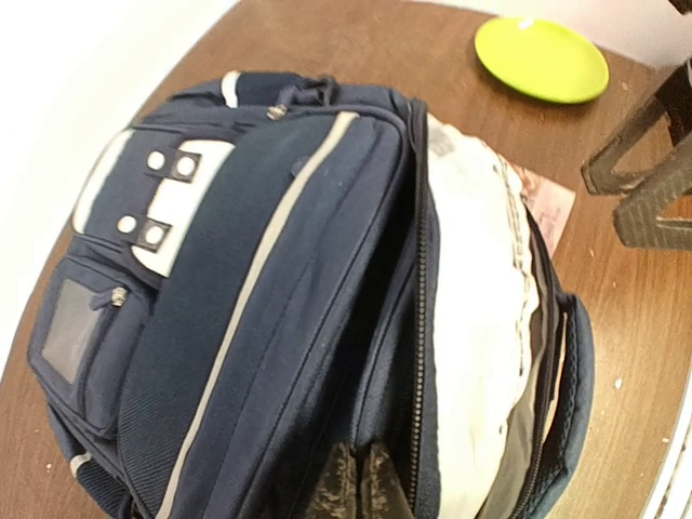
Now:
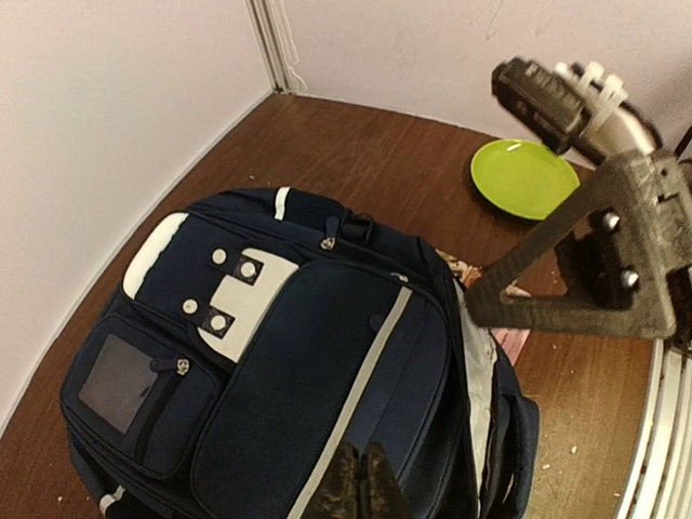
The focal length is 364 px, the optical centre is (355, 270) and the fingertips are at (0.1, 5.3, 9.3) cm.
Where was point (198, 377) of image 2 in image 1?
[131, 305]
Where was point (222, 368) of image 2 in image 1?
[154, 287]
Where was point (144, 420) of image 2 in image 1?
[83, 366]
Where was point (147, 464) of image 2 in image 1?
[89, 418]
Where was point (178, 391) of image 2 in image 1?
[114, 326]
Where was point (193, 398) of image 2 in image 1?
[125, 331]
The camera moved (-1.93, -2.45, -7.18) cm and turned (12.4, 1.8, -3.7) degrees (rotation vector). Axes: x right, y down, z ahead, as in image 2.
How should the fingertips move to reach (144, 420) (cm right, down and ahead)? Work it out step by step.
Same point in image 1: (83, 366)
Lens distortion: too large to triangulate
Depth ≈ 26.8 cm
Right of the camera ≈ -18.8 cm
Down from the camera ≈ 13.3 cm
Offset = (right, down, depth) − fingertips = (-18.8, 13.3, 26.8) − (0.1, 5.3, 9.3) = (-18.9, 8.0, 17.5) cm
Would the fingertips close on that exact spot? no
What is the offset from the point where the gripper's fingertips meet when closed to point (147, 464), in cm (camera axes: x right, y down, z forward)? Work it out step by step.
Same point in image 1: (89, 418)
Lens distortion: too large to triangulate
Depth ≈ 24.6 cm
Right of the camera ≈ -17.8 cm
Down from the camera ≈ 16.6 cm
Offset = (right, down, depth) − fingertips = (-17.8, 16.6, 24.6) − (0.1, 5.3, 9.3) = (-17.9, 11.3, 15.3) cm
Would the fingertips close on that exact spot? no
